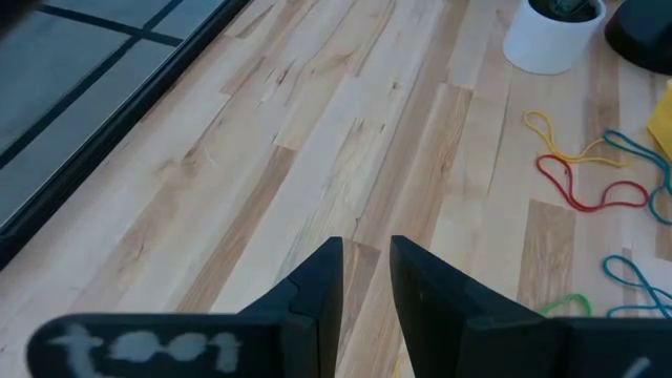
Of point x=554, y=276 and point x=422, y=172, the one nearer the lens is point x=554, y=276.
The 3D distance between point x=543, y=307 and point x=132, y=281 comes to 39.4 cm.
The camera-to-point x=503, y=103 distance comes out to 44.2 cm.
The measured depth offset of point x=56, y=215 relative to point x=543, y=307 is 6.9 cm.
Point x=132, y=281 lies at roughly 33.6 cm from the camera.
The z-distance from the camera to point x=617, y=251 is 33.3 cm.
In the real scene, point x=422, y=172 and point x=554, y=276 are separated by 16.6 cm, point to point.
